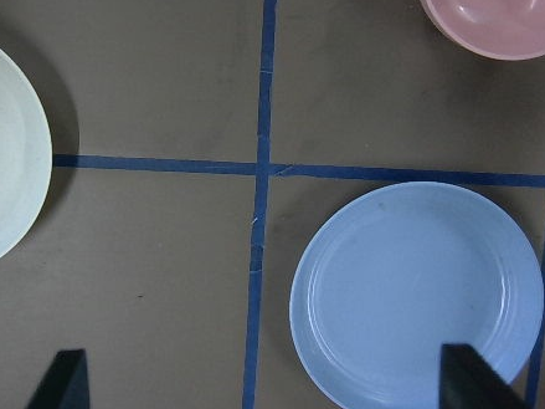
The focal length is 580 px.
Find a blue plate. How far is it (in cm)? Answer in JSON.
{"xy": [420, 266], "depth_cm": 47.2}
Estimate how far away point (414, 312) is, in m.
0.476
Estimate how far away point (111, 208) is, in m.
0.467
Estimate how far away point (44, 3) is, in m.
0.450
